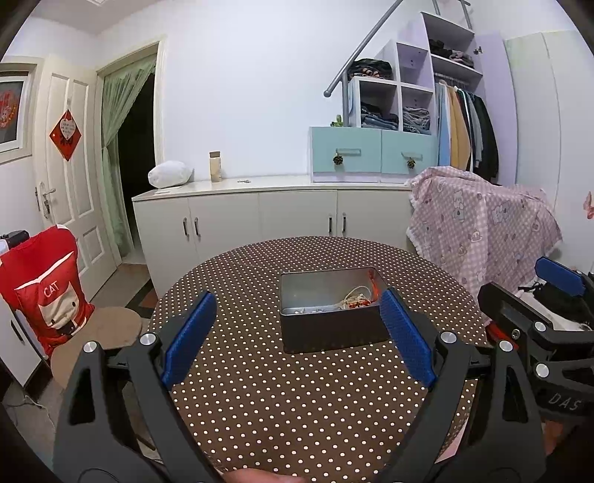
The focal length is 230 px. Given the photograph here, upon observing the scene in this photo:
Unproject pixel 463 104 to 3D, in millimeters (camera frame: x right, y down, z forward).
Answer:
(976, -740, 949)

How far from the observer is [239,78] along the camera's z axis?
126.5 centimetres

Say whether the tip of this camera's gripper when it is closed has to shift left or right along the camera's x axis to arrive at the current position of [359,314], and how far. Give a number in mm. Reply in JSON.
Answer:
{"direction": "right", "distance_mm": 67}

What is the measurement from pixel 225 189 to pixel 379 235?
2.663ft

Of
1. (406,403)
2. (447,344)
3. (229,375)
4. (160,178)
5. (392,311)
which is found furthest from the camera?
(160,178)

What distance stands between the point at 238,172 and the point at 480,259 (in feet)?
4.770

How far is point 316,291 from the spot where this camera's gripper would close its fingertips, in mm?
204

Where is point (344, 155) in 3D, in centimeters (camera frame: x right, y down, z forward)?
(23.0, -37.7, 110.6)

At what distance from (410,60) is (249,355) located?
168.0cm

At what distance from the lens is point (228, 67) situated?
123.1cm

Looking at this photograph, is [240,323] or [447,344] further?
[240,323]

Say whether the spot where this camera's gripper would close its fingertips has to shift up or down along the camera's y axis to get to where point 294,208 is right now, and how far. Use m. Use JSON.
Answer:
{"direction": "up", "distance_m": 0.135}

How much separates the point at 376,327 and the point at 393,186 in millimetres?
965

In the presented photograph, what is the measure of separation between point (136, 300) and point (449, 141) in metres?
2.306

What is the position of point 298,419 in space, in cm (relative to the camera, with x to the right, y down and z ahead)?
(-0.1, 18.6, 16.8)

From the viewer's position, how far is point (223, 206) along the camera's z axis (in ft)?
3.566

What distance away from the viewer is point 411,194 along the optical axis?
3.525 feet

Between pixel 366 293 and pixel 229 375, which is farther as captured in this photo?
pixel 366 293

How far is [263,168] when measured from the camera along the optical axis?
1479mm

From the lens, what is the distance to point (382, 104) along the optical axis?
1.241 meters

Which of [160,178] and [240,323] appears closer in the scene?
[240,323]

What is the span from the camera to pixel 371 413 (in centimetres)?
16.7

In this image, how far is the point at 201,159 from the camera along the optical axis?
1451 millimetres

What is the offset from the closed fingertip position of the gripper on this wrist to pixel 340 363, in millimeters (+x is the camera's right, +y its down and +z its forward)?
(49, 124, 107)

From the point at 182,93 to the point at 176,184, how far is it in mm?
683

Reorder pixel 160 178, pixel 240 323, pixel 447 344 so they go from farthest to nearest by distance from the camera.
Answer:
pixel 160 178, pixel 240 323, pixel 447 344

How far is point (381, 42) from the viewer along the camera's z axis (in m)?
1.132
